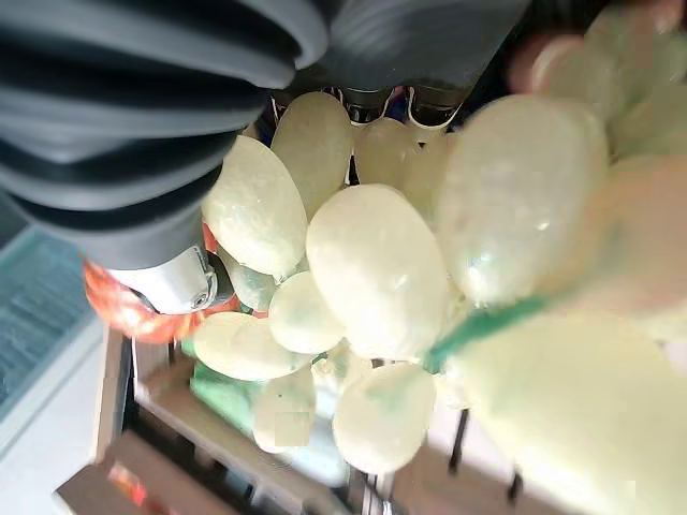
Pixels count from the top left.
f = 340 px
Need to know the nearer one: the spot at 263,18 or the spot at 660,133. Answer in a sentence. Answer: In the comparison between the spot at 263,18 and the spot at 660,133, the closer to the camera is the spot at 263,18.
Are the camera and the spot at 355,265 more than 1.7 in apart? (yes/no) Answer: Yes.
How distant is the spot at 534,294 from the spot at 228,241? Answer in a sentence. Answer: From the spot at 228,241 to the spot at 534,294 it is 3.6 in.
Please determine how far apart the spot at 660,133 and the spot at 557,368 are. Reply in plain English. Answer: Straight-line distance, the spot at 660,133 to the spot at 557,368: 2.8 in.
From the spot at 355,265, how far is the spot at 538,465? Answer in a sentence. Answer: The segment joining the spot at 355,265 and the spot at 538,465 has a length of 2.7 in.
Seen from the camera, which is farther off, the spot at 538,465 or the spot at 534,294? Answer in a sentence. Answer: In this photo, of the spot at 538,465 and the spot at 534,294, the more distant one is the spot at 534,294.
